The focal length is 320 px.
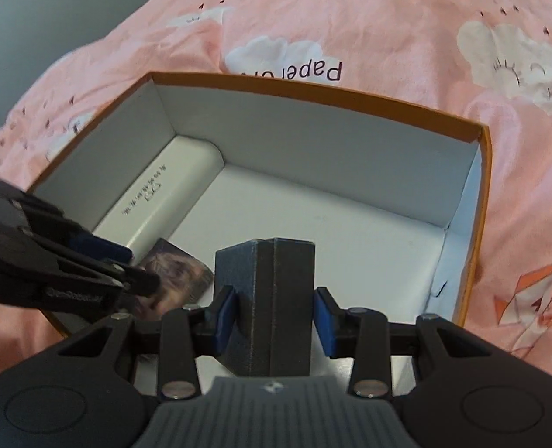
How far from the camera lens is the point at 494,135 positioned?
0.789ft

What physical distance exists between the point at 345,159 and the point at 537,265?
173 millimetres

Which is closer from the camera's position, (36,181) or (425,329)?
(425,329)

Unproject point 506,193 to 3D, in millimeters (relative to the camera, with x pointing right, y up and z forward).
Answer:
(188, 24, 218)

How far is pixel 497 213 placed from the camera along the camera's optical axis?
0.704 feet

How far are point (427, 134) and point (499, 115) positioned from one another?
12.4 cm

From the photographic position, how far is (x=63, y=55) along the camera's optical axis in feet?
3.57

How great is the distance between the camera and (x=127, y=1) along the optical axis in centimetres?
124.3

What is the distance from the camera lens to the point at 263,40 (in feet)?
1.16

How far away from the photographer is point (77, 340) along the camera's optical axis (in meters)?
0.07

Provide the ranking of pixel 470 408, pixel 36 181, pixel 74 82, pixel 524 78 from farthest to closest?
pixel 74 82, pixel 524 78, pixel 36 181, pixel 470 408

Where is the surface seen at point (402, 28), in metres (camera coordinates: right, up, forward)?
(0.139, 0.214, 0.294)

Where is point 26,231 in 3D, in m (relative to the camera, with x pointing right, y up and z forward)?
(-0.134, -0.005, 0.139)

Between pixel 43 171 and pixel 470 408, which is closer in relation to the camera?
pixel 470 408

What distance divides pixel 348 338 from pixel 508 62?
432 mm

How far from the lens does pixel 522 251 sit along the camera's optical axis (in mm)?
185

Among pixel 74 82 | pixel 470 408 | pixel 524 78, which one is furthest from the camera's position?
pixel 74 82

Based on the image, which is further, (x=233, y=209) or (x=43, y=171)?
(x=233, y=209)

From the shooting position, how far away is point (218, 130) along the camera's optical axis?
1.001 ft

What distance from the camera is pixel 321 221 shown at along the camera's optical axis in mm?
289

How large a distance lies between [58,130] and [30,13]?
1136 mm

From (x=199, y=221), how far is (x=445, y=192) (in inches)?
8.72

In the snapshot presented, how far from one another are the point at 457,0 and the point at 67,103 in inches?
22.93
